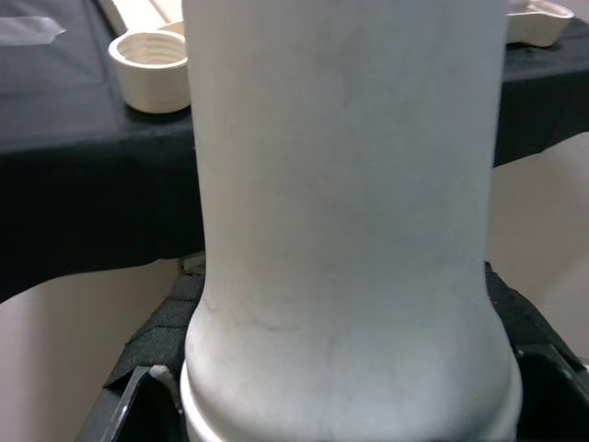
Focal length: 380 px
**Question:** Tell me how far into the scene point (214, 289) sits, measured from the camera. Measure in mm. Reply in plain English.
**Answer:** In this image, the depth of point (214, 289) is roughly 63 mm.

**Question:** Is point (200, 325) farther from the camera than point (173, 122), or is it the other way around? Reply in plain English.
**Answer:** Between point (200, 325) and point (173, 122), the more distant from the lens is point (173, 122).

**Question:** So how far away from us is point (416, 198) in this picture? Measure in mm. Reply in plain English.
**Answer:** The distance between the lens and point (416, 198) is 59 mm.

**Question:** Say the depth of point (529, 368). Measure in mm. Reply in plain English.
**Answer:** Point (529, 368) is at a depth of 61 mm.

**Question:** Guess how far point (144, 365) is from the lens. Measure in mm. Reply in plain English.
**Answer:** Point (144, 365) is at a depth of 61 mm.

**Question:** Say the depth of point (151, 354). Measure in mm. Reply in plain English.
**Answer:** From the lens, point (151, 354) is about 63 mm away.

